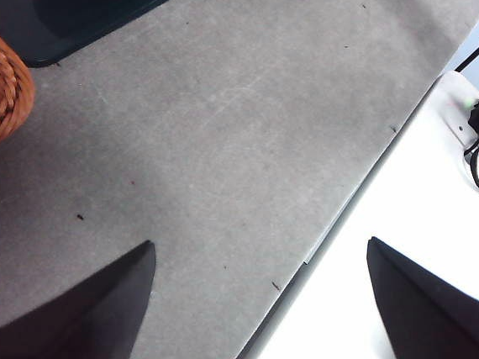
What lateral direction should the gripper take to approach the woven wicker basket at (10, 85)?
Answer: left
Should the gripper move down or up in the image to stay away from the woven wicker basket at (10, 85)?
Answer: down
